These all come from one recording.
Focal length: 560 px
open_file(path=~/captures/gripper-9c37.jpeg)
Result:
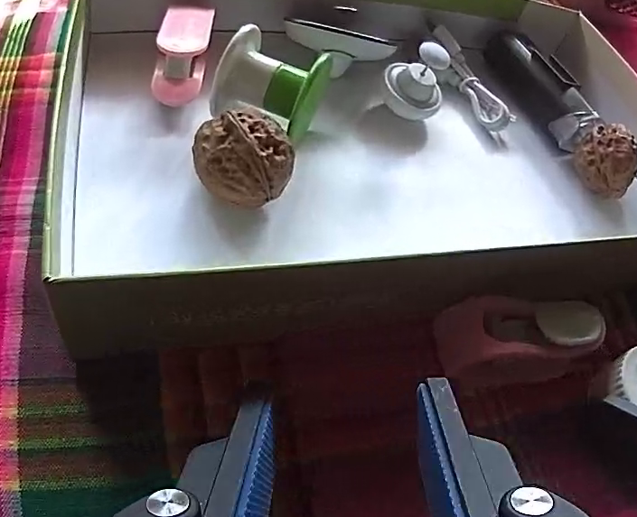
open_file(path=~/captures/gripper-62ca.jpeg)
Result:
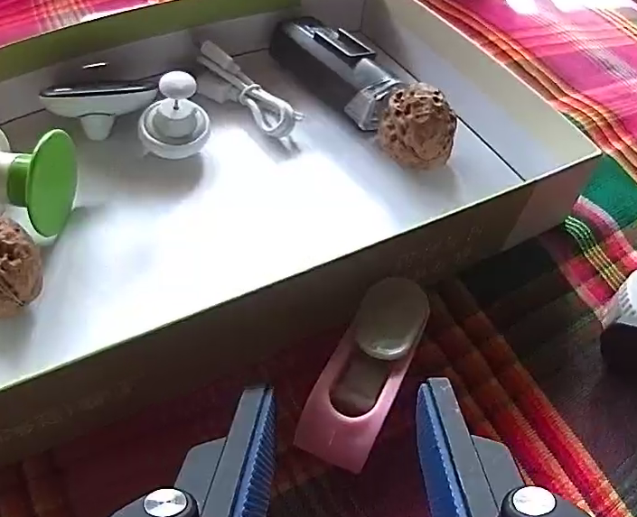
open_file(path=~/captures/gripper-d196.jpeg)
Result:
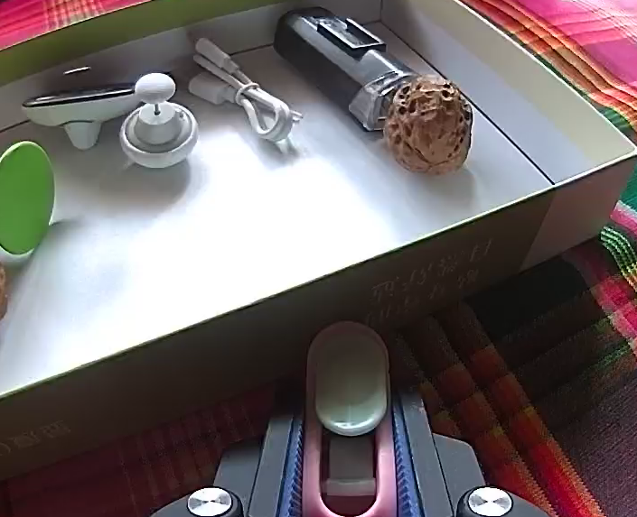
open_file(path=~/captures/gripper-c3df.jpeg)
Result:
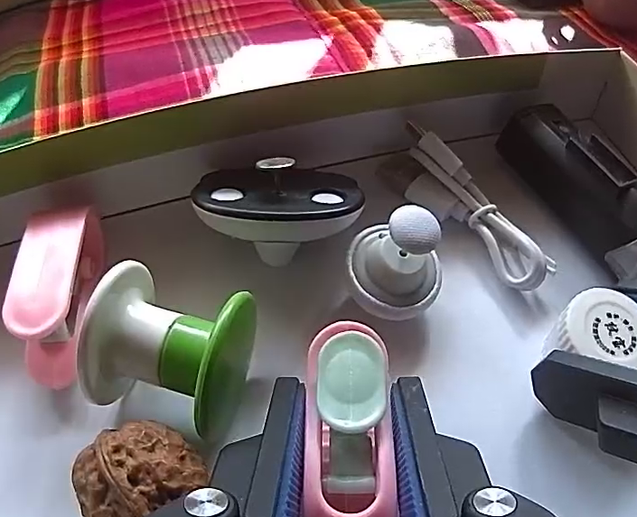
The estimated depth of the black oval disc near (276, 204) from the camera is 14 centimetres.
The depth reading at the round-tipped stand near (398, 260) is 13 centimetres.
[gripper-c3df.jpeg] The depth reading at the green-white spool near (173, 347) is 11 centimetres.
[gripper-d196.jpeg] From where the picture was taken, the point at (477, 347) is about 14 centimetres away.
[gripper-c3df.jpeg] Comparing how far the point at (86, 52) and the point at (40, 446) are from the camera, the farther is the point at (86, 52).
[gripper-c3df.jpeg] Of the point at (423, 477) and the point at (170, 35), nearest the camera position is the point at (423, 477).
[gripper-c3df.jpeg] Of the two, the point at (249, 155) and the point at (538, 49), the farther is the point at (538, 49).
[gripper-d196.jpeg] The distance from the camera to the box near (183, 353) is 11 centimetres.
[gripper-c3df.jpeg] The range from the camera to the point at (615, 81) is 18 centimetres.
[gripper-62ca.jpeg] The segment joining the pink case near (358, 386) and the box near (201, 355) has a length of 4 centimetres.
